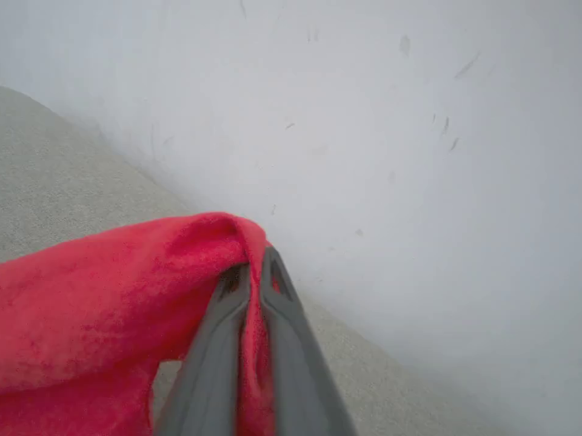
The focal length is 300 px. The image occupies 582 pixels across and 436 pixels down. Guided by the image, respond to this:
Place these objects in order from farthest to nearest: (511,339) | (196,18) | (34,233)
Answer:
1. (196,18)
2. (511,339)
3. (34,233)

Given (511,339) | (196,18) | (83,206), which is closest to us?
(83,206)

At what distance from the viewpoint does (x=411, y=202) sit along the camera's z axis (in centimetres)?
36.8

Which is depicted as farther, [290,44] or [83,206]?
[290,44]

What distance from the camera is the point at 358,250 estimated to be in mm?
424

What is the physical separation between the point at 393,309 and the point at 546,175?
0.23 meters

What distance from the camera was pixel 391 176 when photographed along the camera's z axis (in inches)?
14.52

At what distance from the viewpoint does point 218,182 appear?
1.664 ft

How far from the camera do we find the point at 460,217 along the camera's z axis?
1.145 feet

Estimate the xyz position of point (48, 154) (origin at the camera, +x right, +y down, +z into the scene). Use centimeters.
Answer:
(-31.9, -8.5, 36.4)

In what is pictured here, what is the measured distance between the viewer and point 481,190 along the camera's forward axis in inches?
13.04

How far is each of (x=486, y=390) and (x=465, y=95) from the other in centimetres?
37.1

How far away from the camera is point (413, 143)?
1.138ft

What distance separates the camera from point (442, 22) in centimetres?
30.0

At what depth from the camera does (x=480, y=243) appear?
34.7cm

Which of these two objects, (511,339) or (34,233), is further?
(511,339)

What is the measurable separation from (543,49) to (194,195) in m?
0.49

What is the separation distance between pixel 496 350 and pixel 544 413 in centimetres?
10.4

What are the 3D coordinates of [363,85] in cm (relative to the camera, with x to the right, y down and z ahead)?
(7.9, -14.7, 35.1)

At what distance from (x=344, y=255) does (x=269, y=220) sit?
0.13 m

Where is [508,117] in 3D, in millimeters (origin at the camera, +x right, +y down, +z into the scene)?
(202, -93, 301)

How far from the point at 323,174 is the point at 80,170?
31.7 cm

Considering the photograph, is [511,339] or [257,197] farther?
[257,197]
